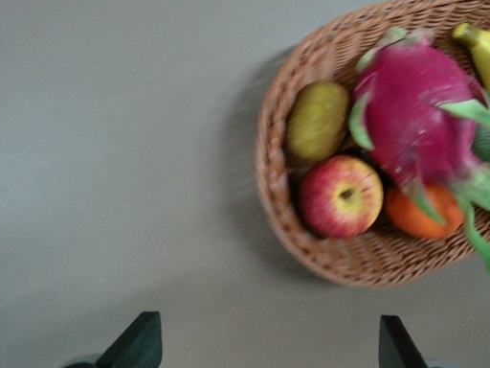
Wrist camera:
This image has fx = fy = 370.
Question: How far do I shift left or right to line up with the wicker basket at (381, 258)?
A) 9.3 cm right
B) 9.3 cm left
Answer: A

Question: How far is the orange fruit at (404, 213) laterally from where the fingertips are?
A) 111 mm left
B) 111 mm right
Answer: B

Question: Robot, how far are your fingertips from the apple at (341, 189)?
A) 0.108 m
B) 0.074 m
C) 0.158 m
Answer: C

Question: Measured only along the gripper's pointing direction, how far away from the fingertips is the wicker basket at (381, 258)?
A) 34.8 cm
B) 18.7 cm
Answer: B

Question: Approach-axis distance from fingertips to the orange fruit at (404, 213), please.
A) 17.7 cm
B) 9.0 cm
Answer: A

